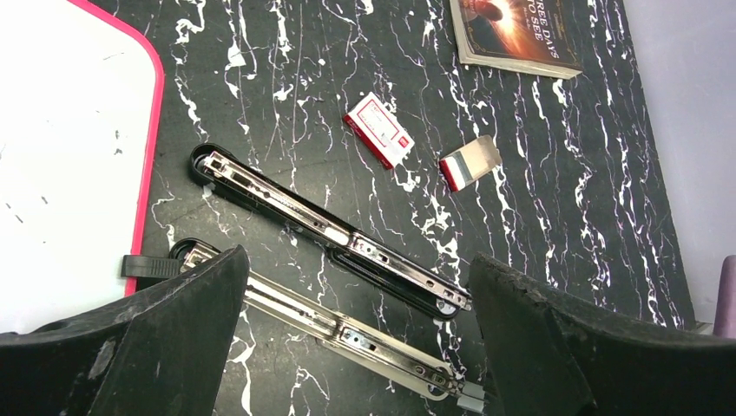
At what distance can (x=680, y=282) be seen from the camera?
622 millimetres

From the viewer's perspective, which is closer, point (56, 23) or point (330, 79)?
point (56, 23)

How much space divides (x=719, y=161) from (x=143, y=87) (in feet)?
2.677

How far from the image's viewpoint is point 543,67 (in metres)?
0.491

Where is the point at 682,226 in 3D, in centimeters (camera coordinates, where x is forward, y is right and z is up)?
(64.1, 55.6, -2.6)

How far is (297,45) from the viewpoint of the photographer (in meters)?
0.347

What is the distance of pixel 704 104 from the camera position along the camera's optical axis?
0.614 m

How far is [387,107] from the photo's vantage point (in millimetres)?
386

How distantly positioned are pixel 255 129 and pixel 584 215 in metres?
0.455

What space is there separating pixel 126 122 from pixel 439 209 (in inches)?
11.48

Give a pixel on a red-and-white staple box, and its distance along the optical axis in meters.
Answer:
(379, 130), 0.365 meters

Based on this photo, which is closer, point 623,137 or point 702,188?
point 623,137

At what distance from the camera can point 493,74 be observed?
18.40 inches

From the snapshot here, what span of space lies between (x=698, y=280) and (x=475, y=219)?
1.728ft

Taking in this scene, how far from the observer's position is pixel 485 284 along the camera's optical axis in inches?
5.00

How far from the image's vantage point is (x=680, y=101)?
64.1 cm

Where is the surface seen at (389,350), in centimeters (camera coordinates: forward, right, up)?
(32.9, 2.5, -12.2)

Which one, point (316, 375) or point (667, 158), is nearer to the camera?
point (316, 375)
